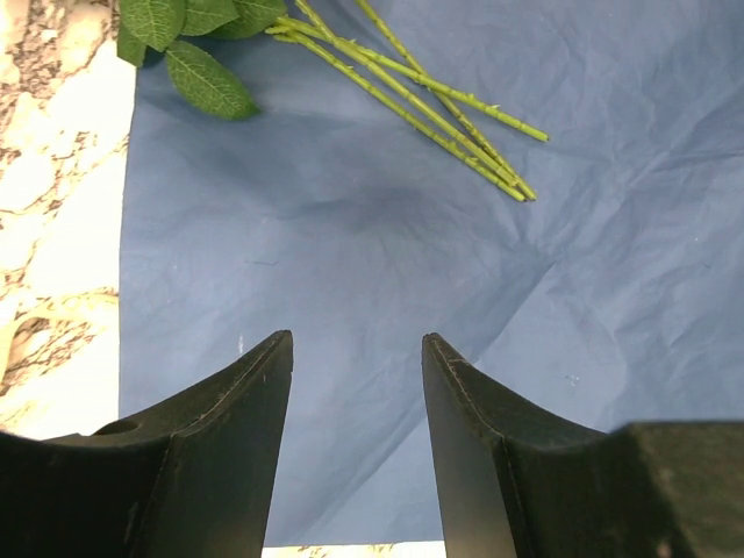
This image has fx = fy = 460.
Question for the scene: gripper goes 30 cm ahead in its facing direction — is the green stem at pixel (293, 37) still beyond it? Reply YES or NO.
Answer:
NO
The green stem at pixel (293, 37) is on the left or the right of the end effector?
Answer:
left
